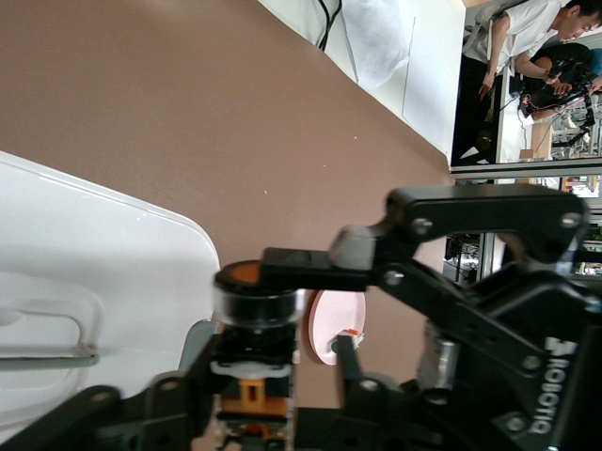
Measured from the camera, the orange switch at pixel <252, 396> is 125 millimetres away.
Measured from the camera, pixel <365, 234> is 137 millimetres away.
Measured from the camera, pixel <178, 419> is 92 millimetres away.
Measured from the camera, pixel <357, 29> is 736 millimetres away.
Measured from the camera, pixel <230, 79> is 525 millimetres away.
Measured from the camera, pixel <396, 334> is 976 millimetres away.
